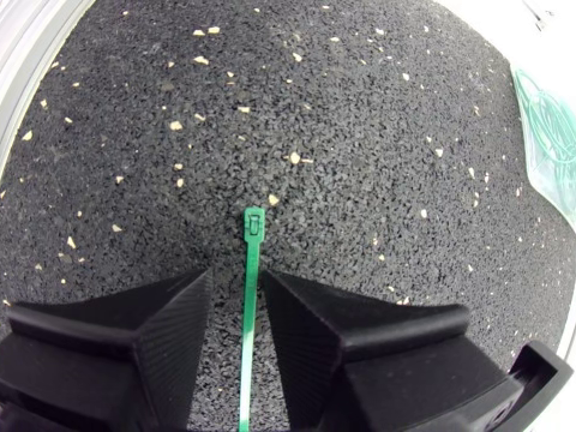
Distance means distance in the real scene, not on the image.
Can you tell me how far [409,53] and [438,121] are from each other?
50 mm

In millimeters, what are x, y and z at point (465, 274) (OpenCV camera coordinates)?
(112, 37, 141)

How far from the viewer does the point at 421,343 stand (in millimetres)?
43

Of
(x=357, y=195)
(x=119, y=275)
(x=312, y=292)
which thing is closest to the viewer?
(x=312, y=292)

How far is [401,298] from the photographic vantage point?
0.130m

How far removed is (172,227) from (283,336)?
0.216ft

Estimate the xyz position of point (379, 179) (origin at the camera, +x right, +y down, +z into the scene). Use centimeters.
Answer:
(4.7, -1.8, 13.1)

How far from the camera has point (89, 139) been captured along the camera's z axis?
0.103 metres

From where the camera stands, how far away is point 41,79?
0.096 m

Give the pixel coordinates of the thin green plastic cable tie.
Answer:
(253, 245)

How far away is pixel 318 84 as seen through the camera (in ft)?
0.423

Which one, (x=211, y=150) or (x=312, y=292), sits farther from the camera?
(x=211, y=150)

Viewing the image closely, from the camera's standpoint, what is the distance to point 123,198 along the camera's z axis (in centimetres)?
10.6

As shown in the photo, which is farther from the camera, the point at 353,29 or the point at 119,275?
the point at 353,29

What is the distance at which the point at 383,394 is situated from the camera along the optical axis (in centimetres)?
3.4

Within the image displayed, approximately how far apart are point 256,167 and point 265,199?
0.049 ft

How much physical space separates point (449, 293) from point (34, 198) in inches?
9.30

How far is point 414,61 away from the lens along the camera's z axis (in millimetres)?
146
